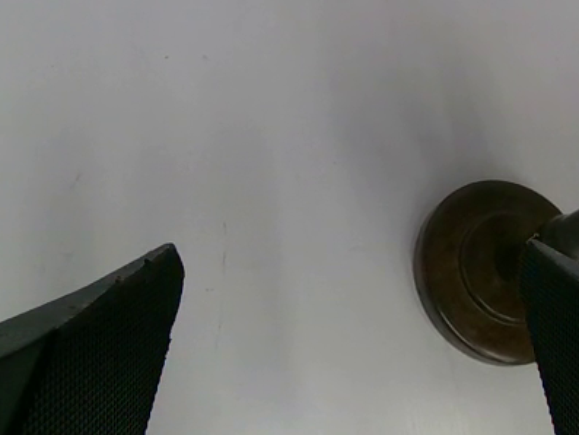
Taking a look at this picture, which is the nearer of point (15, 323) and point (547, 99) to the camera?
point (15, 323)

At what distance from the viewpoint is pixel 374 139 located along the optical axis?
1.612 feet

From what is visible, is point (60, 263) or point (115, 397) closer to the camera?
point (115, 397)

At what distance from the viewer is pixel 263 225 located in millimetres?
454

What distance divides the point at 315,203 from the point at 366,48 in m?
0.162

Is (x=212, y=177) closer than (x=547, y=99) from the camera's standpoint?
Yes

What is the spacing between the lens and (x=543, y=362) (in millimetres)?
128

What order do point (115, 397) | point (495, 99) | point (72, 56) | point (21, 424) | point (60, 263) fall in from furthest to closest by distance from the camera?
point (495, 99) → point (72, 56) → point (60, 263) → point (115, 397) → point (21, 424)

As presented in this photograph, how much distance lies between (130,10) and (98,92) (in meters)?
0.083

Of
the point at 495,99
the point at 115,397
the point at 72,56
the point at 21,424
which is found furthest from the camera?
the point at 495,99

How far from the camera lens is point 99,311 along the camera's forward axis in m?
0.108

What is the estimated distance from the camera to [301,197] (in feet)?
1.526

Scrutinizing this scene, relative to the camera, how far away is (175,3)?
50.3cm

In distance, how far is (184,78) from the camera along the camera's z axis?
1.582 ft

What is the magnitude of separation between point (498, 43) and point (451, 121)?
4.43 inches

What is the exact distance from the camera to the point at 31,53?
469 mm

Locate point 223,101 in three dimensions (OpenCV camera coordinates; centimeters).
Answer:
(-5.4, -9.7, 48.1)

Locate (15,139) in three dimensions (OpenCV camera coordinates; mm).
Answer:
(-203, -59, 447)

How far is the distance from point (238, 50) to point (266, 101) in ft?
0.178

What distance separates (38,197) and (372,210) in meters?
0.253

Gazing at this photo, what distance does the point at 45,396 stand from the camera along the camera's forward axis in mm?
92

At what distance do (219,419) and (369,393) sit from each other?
0.109 m

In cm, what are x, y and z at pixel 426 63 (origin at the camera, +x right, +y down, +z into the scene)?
(13.0, -14.6, 52.5)
